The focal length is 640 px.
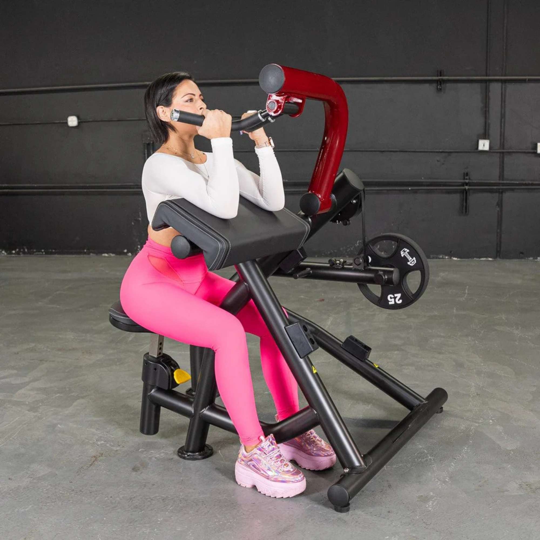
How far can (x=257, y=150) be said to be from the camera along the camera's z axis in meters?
2.01

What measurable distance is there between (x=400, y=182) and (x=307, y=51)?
1448 millimetres

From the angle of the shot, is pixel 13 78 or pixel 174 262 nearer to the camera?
pixel 174 262

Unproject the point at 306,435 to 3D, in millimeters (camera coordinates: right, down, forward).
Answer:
(119, 538, 2082)

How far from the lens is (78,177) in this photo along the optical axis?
637 centimetres

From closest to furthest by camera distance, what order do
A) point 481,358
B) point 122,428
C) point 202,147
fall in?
point 122,428 < point 481,358 < point 202,147

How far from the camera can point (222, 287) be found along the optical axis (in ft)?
7.10

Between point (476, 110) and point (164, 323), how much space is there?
15.2ft

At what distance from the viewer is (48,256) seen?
21.1ft

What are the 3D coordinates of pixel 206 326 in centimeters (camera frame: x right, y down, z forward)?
(-18, 16, 186)

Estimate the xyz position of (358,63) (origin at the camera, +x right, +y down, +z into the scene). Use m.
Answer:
(0.79, -1.86, 5.75)

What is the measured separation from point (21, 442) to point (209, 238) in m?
1.16

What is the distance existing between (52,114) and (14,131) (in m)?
0.46

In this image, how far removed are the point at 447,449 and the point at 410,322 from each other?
161 cm

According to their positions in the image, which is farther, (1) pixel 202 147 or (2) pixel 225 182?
(1) pixel 202 147

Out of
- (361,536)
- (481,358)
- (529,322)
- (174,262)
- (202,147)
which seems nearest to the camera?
(361,536)

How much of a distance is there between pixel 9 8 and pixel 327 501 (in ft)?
19.8

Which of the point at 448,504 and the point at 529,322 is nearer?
the point at 448,504

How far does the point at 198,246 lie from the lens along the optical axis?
1774mm

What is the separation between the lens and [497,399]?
8.51 ft

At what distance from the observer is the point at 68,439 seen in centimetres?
232

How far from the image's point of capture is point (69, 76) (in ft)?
20.4

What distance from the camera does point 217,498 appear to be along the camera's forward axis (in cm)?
188
